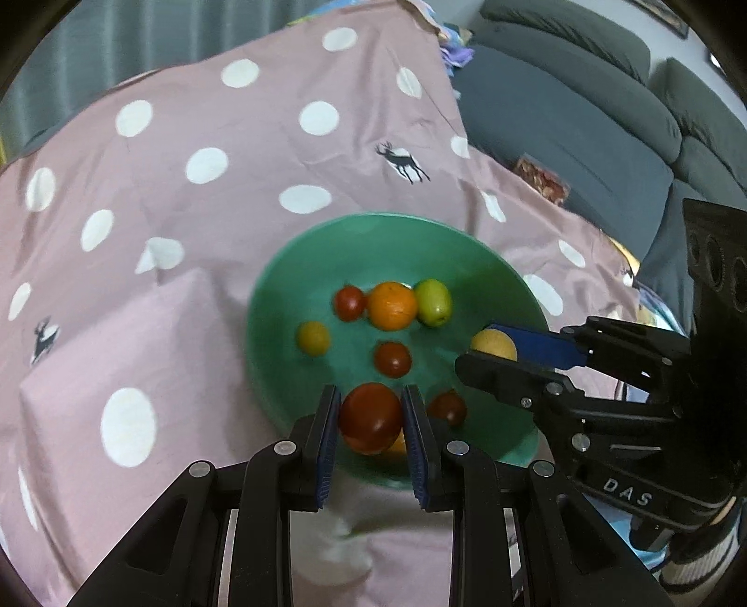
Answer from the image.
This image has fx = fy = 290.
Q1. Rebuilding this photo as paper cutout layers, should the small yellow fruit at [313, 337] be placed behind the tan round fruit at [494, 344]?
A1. Yes.

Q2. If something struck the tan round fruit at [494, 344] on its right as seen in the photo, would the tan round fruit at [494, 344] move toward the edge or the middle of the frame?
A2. The middle.

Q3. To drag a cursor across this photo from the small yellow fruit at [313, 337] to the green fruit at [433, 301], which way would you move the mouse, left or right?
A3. Right.

